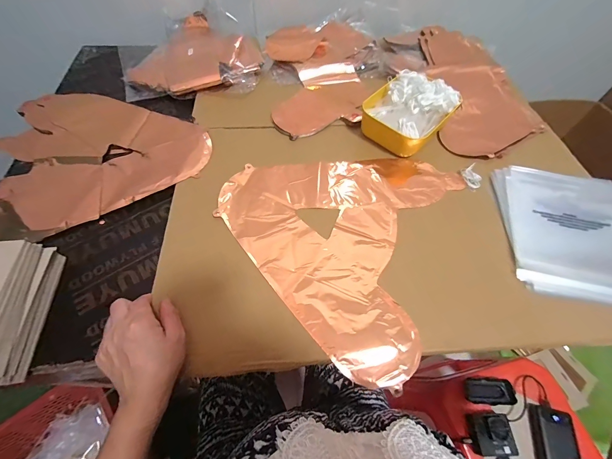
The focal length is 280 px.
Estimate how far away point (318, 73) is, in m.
0.639
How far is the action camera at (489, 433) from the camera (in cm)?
58.2
